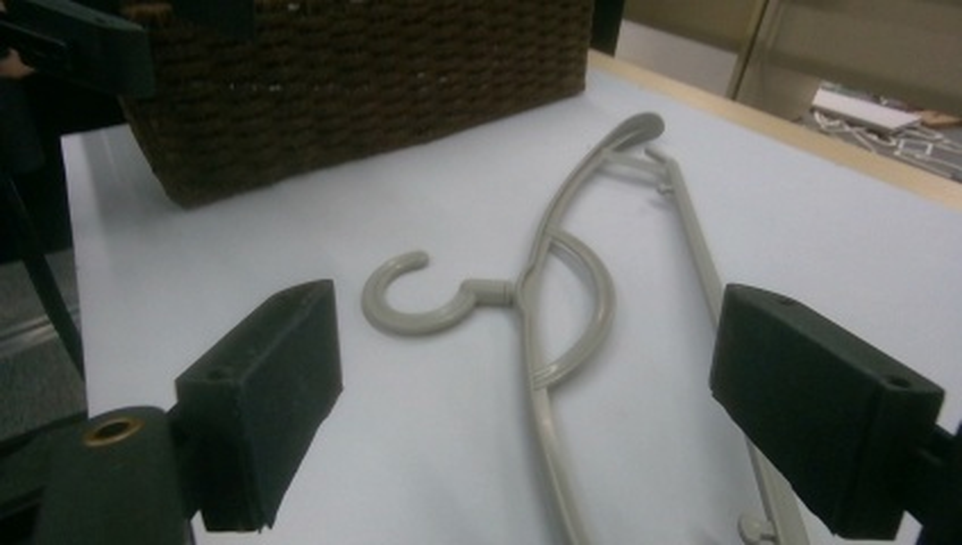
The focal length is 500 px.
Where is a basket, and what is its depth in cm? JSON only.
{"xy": [366, 76], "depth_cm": 35.4}
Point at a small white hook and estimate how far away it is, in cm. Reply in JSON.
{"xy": [479, 291], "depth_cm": 26.4}
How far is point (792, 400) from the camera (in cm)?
7.8
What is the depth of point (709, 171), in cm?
37.4
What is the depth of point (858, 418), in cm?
6.5
